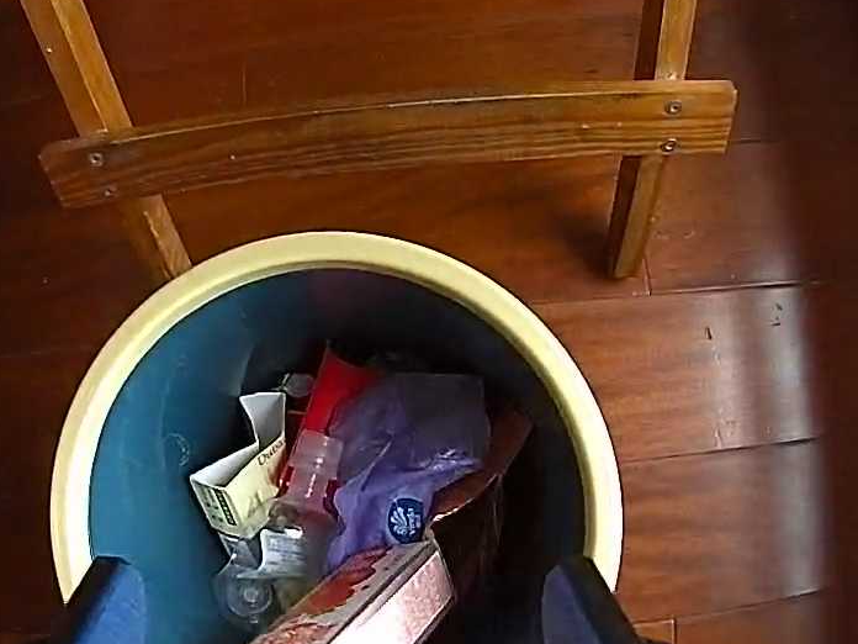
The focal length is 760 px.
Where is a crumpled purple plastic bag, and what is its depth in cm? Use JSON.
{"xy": [411, 441], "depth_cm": 44.7}
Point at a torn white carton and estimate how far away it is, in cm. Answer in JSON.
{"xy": [238, 484], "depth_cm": 45.5}
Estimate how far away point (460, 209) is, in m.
0.60
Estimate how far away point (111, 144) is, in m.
0.42
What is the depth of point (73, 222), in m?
0.66
